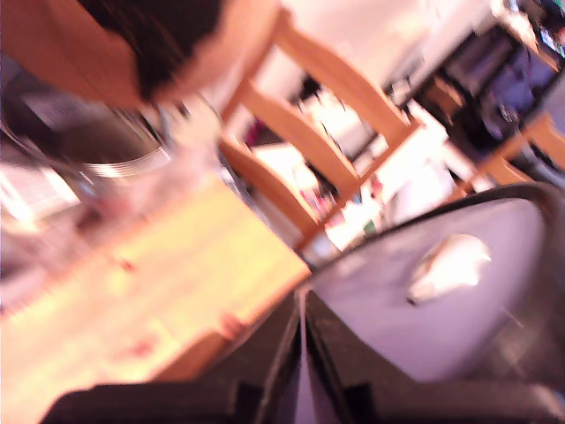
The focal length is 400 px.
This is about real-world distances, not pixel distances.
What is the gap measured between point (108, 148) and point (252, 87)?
1.470ft

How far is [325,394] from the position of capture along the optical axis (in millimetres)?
91

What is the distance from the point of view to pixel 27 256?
0.397 metres

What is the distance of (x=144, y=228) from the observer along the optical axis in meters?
0.517

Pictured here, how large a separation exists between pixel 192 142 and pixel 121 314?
227 mm

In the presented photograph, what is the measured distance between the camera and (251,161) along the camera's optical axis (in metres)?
0.744

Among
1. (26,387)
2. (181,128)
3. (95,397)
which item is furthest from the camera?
(181,128)

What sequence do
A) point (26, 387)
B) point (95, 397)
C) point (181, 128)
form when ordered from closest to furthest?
point (95, 397) → point (26, 387) → point (181, 128)

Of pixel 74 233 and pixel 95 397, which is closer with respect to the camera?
pixel 95 397

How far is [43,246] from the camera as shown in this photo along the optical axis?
0.402 metres

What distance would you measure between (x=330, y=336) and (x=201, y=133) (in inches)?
18.76

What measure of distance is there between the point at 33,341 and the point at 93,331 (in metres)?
0.053

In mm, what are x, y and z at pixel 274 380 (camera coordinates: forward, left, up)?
(83, 2, -35)

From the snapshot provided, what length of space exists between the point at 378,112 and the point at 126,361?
0.551 meters

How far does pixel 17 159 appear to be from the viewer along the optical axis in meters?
0.390

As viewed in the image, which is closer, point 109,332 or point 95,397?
point 95,397

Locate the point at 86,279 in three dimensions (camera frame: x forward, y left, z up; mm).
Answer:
(446, 222, -76)

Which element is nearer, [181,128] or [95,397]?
[95,397]

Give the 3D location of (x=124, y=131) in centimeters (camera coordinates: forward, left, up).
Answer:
(47.0, 18.9, 9.3)

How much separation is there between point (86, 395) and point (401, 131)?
27.86 inches

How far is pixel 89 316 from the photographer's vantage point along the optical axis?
1.398 feet

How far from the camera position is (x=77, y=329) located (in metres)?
0.413

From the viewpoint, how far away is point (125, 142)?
1.511 ft
